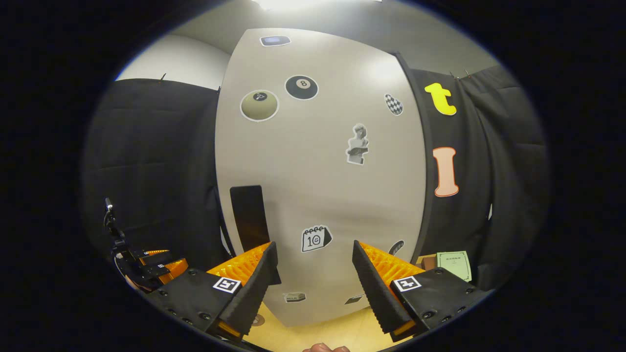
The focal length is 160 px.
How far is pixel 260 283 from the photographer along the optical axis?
0.286 ft

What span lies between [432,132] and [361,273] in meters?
0.926

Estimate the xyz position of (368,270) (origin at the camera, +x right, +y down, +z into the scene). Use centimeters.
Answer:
(4.2, 7.8, 9.5)

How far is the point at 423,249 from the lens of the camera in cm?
67.8

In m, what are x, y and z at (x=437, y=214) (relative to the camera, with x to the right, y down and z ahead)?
(0.707, 0.224, 0.662)

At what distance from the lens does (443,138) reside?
63.8 cm

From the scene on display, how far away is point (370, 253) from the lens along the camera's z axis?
117mm

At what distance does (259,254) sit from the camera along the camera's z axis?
4.69 inches

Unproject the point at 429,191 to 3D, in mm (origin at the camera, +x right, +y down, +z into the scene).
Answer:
(256, 29, 274)

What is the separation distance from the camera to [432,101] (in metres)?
0.630

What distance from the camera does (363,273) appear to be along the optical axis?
104mm

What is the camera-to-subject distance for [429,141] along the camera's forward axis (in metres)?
0.260

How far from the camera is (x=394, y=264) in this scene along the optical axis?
0.092 meters
